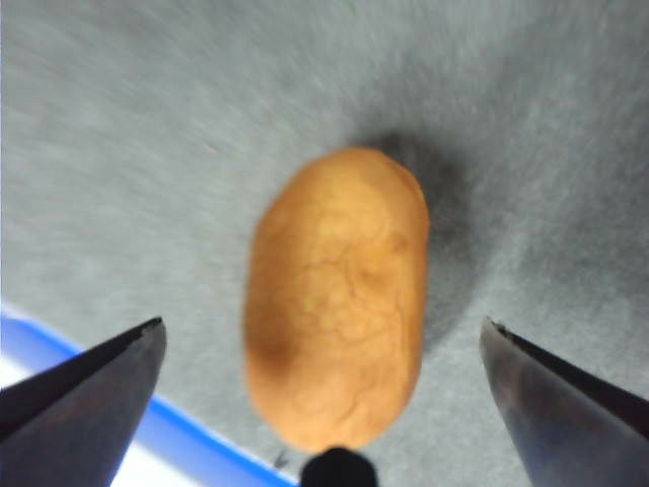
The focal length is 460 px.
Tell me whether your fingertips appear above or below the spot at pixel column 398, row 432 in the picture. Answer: Above.
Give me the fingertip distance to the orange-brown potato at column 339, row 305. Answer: 1.3 centimeters.
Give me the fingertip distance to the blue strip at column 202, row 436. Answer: 11.2 centimeters.
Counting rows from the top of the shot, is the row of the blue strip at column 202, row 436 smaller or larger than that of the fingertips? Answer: Larger.
